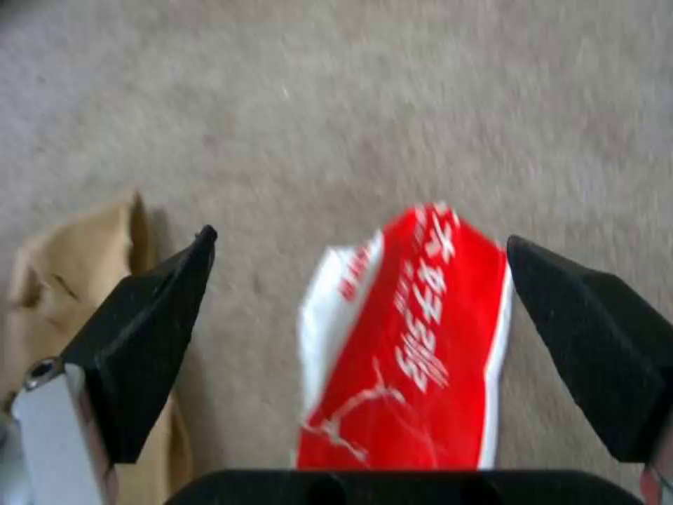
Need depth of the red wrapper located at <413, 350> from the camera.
135 mm

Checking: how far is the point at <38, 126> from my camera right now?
307 mm

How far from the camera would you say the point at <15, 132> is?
307 mm

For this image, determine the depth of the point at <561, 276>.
94 mm

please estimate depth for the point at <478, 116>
234 mm

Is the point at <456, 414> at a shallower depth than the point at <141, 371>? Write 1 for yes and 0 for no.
0

